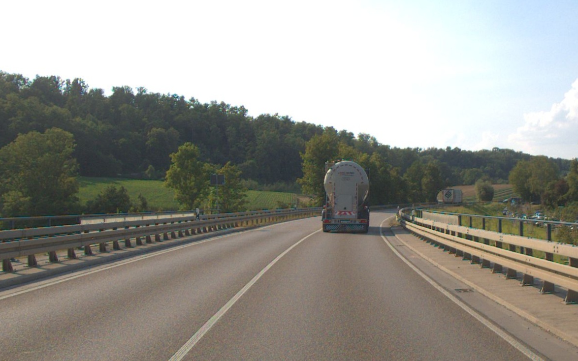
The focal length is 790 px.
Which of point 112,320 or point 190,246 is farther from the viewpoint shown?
point 190,246

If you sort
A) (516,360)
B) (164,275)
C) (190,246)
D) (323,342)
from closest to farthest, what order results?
1. (516,360)
2. (323,342)
3. (164,275)
4. (190,246)

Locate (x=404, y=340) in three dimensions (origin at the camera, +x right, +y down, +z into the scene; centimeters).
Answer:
(134, 176, 907)

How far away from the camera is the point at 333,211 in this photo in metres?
42.8

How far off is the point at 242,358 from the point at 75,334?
2.49 meters

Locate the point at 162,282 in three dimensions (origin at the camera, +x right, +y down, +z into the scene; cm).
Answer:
(-247, 190, 1568)

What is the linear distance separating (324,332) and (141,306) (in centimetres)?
347

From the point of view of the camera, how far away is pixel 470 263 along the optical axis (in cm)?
1915

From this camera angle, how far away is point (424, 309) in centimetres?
1200

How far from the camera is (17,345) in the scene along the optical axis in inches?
344

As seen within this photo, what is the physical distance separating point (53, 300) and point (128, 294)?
1.32 meters

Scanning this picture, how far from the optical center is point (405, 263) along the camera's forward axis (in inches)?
839

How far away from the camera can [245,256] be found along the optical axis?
23.5 m

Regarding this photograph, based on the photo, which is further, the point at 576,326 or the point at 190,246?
the point at 190,246

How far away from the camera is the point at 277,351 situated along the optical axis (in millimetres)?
8347

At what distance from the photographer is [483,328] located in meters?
10.1

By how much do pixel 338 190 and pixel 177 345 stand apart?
34338mm

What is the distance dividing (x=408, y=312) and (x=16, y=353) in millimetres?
5724

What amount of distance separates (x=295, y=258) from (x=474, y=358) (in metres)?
14.7

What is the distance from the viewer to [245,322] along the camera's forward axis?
10406mm

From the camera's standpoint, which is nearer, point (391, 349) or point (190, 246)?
point (391, 349)

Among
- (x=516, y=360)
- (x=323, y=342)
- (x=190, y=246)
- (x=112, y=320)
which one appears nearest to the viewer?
(x=516, y=360)

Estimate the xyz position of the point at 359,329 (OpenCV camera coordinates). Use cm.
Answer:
(88, 178, 987)
